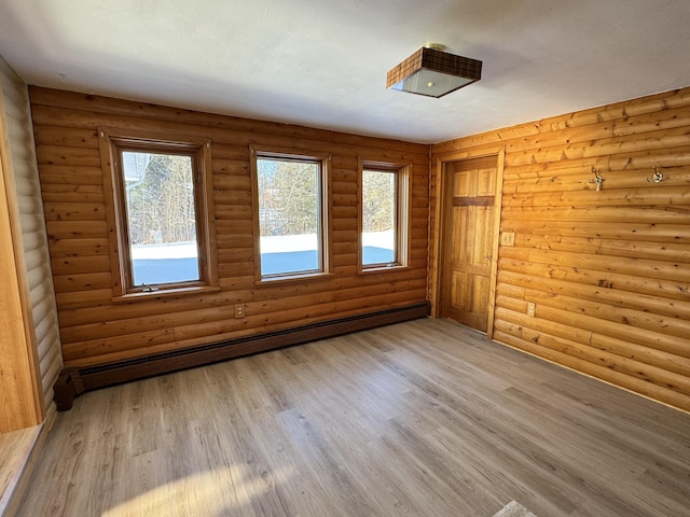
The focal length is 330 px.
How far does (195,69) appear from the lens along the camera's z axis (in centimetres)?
212

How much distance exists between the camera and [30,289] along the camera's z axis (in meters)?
2.17

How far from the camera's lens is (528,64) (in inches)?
79.2

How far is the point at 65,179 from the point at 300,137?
6.78ft

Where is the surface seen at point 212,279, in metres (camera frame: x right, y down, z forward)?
(-1.28, 0.20, 3.19)

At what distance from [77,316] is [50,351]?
337mm

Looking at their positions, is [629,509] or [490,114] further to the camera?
[490,114]

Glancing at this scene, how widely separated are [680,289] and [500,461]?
190cm

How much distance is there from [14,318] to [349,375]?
7.85 feet

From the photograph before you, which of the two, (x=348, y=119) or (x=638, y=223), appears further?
(x=348, y=119)

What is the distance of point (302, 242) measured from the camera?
3814 millimetres

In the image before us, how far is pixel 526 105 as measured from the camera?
2.81 metres

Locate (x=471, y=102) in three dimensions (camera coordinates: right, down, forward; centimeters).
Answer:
(106, -131, 277)

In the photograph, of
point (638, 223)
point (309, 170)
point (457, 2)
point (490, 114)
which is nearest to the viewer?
point (457, 2)

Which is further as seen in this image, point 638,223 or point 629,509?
point 638,223

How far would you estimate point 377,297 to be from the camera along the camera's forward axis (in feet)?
14.2

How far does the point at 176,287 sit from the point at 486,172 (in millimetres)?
3623

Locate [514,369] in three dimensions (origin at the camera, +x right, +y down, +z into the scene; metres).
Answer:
(1.61, 1.06, 3.12)

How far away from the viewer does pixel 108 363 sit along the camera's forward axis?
2.80m

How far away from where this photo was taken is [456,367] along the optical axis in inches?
124

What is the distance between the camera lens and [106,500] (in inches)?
66.9

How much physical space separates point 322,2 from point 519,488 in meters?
2.60

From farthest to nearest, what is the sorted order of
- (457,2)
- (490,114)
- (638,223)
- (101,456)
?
(490,114)
(638,223)
(101,456)
(457,2)
